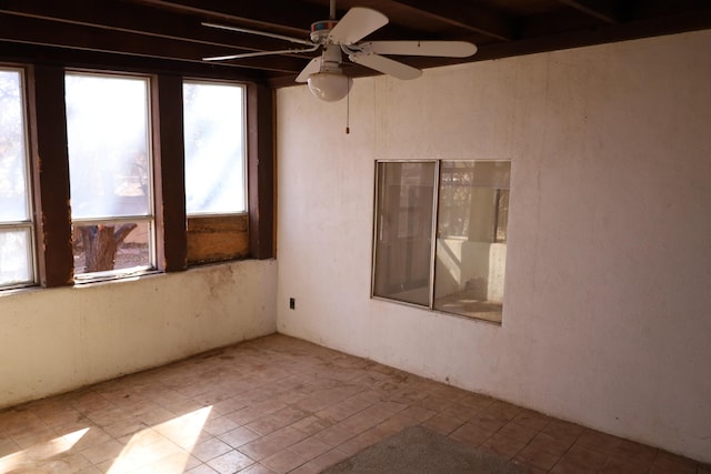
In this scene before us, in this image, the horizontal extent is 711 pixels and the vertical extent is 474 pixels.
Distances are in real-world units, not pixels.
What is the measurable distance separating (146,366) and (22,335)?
43.6 inches

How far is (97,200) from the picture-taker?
15.3ft

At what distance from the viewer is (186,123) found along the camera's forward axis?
5.21m

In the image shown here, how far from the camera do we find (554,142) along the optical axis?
3920 mm

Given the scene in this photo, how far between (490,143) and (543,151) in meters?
0.44

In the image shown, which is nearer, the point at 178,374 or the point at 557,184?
the point at 557,184

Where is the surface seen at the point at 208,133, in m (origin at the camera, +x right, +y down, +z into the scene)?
(-1.47, -1.03, 5.41)

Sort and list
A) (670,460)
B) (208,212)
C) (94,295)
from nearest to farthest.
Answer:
1. (670,460)
2. (94,295)
3. (208,212)

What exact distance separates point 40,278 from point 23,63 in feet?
5.51

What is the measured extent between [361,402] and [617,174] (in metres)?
2.53

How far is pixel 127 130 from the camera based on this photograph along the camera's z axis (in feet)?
15.7

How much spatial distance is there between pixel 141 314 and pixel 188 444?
1694 millimetres

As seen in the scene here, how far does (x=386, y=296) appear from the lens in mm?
5125

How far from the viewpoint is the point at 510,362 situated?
4.27 meters

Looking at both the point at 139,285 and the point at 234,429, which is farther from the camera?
the point at 139,285

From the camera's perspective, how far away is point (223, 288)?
5559mm

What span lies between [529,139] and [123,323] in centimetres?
377

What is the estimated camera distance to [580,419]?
3941mm

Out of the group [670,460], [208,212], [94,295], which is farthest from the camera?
[208,212]

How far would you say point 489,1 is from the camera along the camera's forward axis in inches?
137

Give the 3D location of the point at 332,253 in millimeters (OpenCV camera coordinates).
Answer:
(-230, 168, 5461)

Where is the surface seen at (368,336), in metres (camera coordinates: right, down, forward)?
(0.12, 0.97, 5.23)

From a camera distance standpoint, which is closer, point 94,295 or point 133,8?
point 133,8
